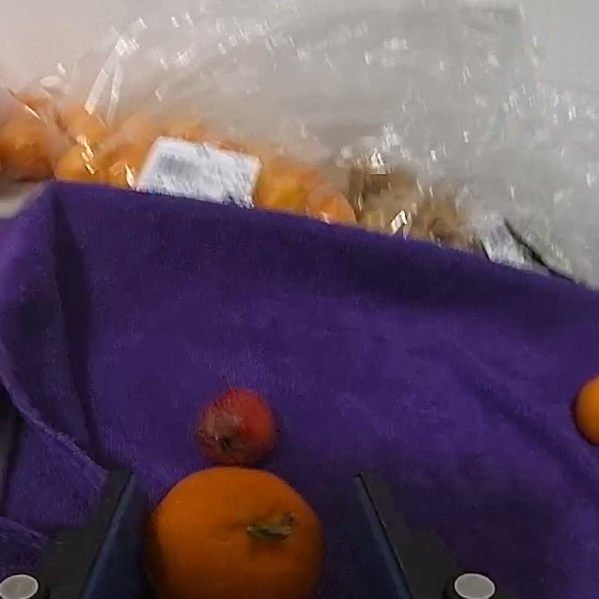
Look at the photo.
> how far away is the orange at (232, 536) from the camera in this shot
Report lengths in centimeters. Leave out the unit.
10.9
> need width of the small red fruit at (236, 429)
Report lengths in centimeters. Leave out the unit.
2.4
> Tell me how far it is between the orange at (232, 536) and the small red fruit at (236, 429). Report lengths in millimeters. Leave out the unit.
47
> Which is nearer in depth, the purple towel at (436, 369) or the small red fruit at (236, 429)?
small red fruit
